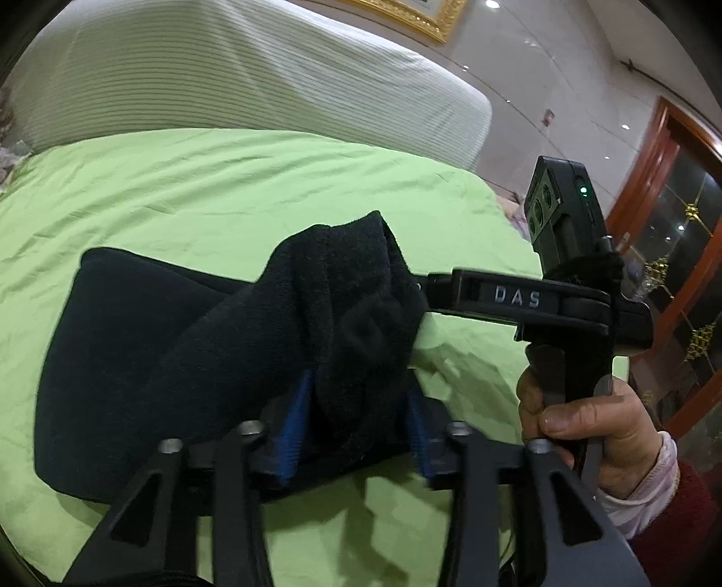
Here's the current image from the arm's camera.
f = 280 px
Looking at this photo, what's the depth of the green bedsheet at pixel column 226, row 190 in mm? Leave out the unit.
321
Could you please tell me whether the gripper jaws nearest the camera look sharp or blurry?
Somewhat blurry
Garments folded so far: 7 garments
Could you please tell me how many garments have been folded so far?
So far, 7 garments have been folded.
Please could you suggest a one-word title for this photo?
Folding
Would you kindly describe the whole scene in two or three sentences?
A folded piece of dark fabric lies on a bed covered with a light green sheet, and black gripper jaws with blue parts reach toward it from the bottom of the view. On the right, a hand holds a black handheld device whose arm reaches toward the fabric. Behind the bed are a white ribbed headboard cover, a shiny tiled wall and a reddish-brown door with dark glass panels.
